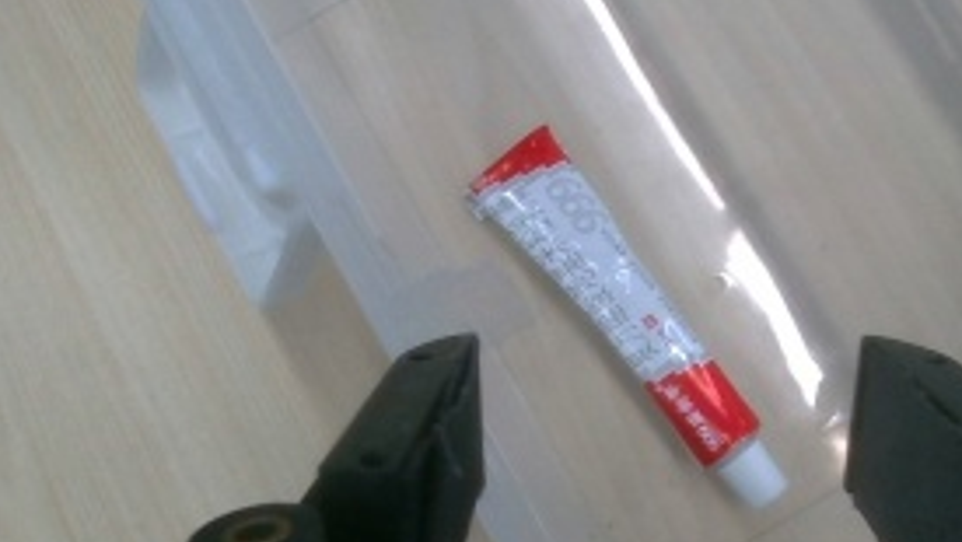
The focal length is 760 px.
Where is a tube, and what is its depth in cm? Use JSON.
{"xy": [533, 194], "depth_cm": 22.7}
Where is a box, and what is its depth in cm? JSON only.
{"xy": [960, 138], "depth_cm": 24.1}
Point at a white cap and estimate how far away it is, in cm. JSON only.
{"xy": [750, 470], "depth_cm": 23.3}
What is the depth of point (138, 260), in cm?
24.1
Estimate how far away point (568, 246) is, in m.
0.22
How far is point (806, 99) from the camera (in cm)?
24.2
